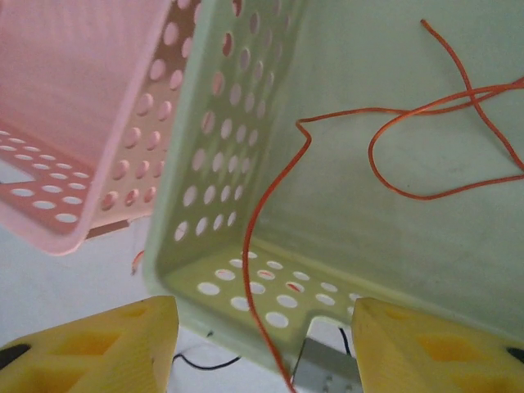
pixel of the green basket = x=368, y=164
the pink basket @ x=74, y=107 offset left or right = 13.3 cm to the left
